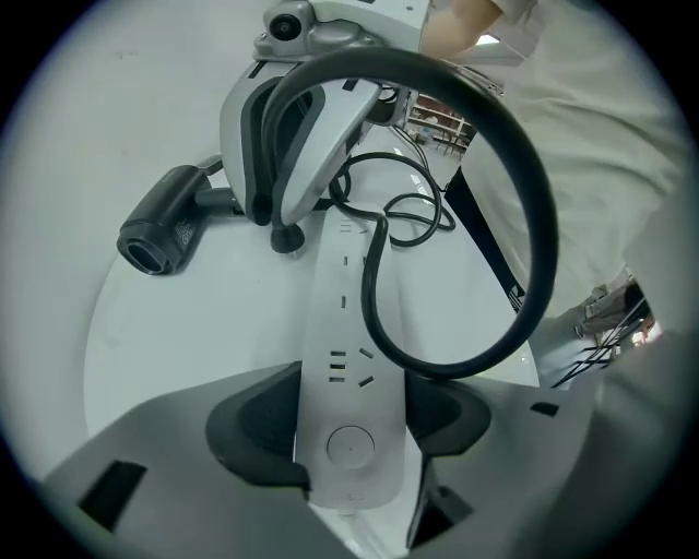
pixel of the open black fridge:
Not visible
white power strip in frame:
True
